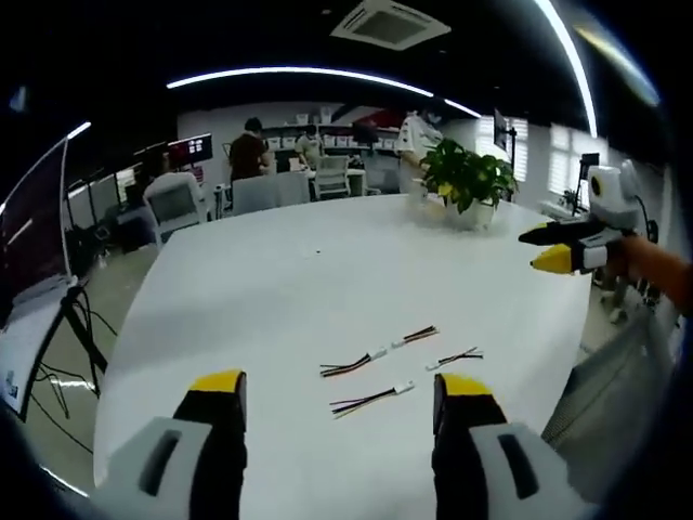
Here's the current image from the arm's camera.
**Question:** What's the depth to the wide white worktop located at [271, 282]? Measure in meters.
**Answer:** 0.469

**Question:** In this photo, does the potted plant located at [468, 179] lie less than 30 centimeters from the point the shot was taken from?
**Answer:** no

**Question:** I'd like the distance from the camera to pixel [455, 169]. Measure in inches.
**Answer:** 27.0

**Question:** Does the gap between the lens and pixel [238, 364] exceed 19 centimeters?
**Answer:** yes

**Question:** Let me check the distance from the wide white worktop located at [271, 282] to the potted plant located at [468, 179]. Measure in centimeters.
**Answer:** 70.5

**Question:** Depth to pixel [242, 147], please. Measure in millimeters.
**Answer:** 2039

